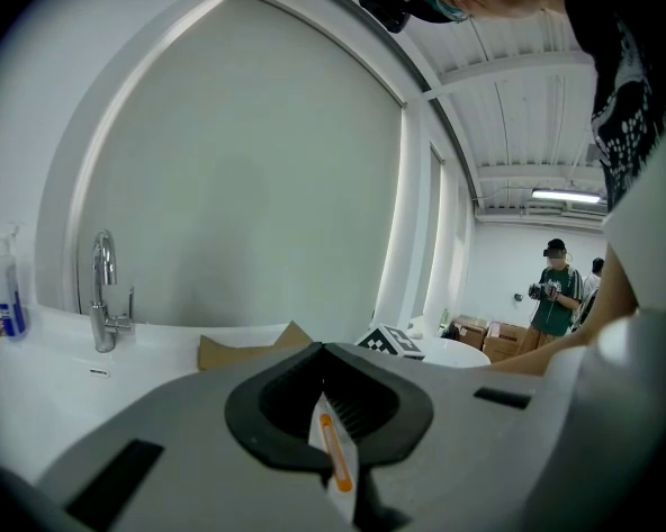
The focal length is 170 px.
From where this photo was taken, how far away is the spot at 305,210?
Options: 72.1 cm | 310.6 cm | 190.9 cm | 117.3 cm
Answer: 72.1 cm
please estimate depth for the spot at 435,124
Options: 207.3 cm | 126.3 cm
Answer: 126.3 cm
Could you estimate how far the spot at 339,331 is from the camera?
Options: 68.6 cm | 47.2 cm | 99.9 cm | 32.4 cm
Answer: 99.9 cm
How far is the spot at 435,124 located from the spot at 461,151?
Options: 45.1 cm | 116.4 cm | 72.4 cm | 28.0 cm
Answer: 72.4 cm
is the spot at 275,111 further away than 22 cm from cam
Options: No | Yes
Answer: Yes
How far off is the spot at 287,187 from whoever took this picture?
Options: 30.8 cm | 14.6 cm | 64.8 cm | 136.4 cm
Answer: 64.8 cm
